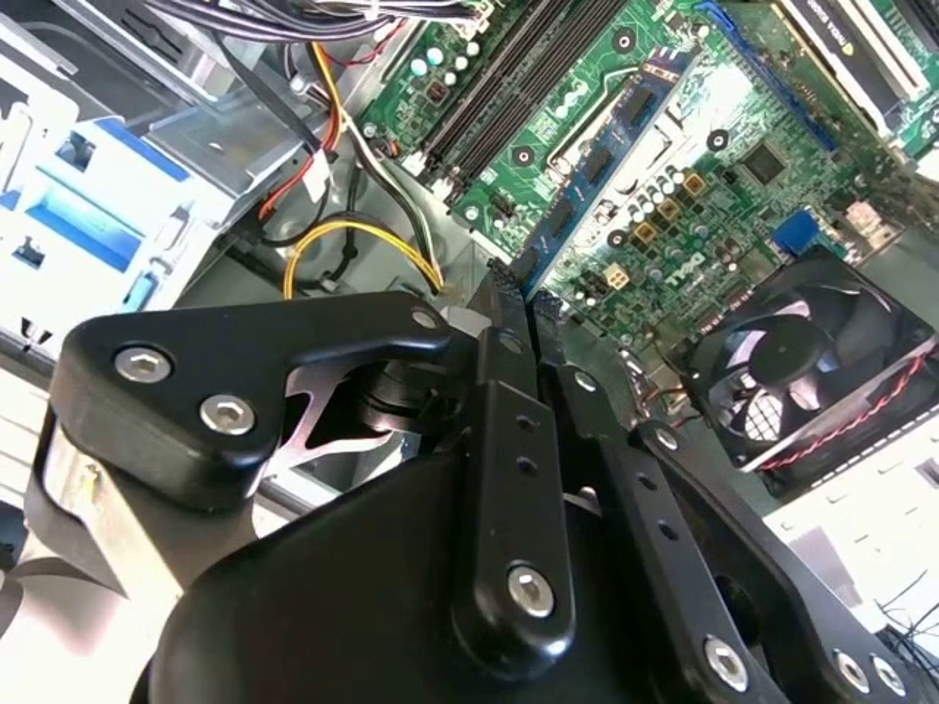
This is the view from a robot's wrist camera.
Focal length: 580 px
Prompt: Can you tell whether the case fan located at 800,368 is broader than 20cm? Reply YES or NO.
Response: NO.

